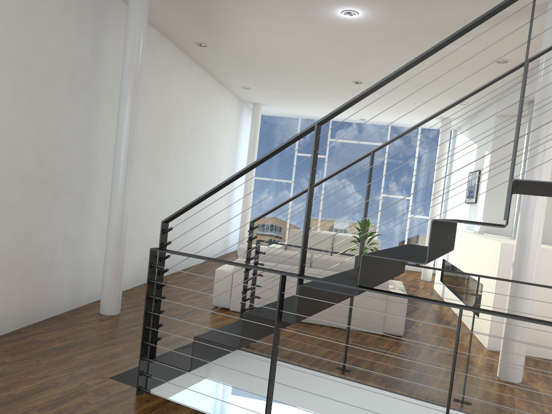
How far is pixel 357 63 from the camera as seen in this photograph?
15.6 ft

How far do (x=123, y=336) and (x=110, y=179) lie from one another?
1386 mm

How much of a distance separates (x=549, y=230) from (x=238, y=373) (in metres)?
4.00

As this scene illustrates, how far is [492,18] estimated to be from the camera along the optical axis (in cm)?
331

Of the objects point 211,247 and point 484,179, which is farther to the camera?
point 211,247

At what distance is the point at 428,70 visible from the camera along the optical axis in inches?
185

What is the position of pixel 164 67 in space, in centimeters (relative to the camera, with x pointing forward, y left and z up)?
(463, 108, 147)

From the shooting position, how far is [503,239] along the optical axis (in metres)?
4.49

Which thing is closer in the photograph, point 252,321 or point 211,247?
point 252,321

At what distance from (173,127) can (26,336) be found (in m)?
2.74

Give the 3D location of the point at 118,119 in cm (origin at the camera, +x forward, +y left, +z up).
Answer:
(348, 115, 73)

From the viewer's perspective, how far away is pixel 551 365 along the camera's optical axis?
351cm

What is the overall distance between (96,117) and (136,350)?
1.79m

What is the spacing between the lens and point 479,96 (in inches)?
216

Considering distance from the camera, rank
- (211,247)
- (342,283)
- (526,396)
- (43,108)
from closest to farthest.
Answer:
(342,283) → (526,396) → (43,108) → (211,247)

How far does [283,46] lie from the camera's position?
445 cm

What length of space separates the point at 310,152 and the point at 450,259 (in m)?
3.57

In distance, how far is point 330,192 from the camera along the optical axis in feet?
27.4

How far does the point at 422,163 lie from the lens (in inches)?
317

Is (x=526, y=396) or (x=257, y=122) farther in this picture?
(x=257, y=122)

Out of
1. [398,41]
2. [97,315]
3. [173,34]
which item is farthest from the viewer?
[173,34]

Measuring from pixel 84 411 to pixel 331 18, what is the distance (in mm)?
3106

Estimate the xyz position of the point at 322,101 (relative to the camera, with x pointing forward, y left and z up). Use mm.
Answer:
(6762, -660, 1668)
